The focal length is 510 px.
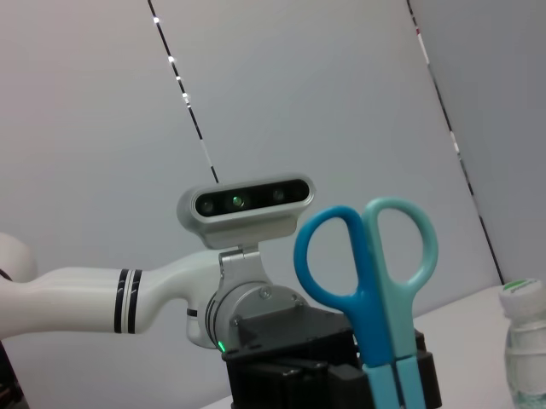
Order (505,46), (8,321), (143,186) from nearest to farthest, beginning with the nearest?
(8,321)
(505,46)
(143,186)

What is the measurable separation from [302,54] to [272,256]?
337 mm

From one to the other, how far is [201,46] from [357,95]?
10.46 inches

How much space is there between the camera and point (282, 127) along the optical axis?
0.851 m

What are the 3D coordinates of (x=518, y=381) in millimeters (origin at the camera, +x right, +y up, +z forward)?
(176, -130, 384)

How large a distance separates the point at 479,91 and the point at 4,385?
3.893 ft

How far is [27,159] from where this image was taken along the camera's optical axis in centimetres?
79.3

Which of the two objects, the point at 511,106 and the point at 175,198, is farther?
the point at 175,198

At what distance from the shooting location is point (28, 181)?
795mm

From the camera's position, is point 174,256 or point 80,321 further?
point 174,256

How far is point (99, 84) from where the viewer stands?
80.7 cm

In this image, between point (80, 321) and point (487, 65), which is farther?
point (487, 65)

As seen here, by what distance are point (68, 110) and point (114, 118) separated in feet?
0.224

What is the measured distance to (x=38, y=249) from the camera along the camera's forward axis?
79.9cm

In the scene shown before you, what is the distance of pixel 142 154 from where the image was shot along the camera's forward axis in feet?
2.690

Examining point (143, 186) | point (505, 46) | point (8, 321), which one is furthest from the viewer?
point (143, 186)

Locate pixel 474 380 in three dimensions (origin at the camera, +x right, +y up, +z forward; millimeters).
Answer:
(235, -211, 627)

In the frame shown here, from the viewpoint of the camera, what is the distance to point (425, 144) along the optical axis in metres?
0.883

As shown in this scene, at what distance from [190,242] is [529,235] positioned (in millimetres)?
523

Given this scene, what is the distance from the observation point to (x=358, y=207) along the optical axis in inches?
34.41

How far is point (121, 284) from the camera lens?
42.4 cm

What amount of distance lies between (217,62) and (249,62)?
0.167 ft

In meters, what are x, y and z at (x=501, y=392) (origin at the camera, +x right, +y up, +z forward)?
(0.248, -0.209, 0.583)
